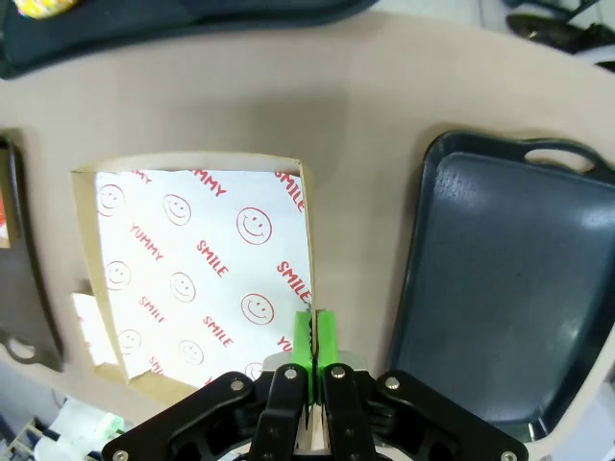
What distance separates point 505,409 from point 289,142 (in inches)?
17.00

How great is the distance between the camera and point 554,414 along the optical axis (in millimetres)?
365

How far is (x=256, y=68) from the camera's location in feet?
0.90

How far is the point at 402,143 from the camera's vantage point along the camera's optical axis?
0.28 meters

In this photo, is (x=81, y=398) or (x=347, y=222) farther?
(x=81, y=398)

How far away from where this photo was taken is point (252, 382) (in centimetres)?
9.8

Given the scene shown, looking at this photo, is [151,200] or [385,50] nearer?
[151,200]

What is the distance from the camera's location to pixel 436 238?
0.32 m

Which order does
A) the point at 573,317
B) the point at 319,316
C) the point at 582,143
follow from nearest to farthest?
the point at 319,316 → the point at 582,143 → the point at 573,317

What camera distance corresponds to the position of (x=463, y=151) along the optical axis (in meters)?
0.28

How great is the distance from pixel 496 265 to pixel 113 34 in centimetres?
45.7

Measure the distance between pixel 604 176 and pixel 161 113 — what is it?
449 millimetres

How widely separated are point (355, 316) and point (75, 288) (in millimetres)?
373

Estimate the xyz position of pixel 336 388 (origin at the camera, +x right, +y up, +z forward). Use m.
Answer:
(0.007, -0.043, 0.093)

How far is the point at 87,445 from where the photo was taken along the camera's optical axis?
22.88 inches

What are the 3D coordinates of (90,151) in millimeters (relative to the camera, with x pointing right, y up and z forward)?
(-247, 97, 326)

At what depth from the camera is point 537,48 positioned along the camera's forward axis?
22.8 cm

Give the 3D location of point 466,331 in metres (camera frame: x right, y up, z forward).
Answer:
(0.168, -0.102, 0.345)

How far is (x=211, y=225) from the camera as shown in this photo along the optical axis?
151mm

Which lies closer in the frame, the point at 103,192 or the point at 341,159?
the point at 103,192

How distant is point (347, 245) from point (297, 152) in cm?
9.6

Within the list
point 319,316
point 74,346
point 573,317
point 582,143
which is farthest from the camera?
point 74,346

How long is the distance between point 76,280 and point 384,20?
1.545 ft
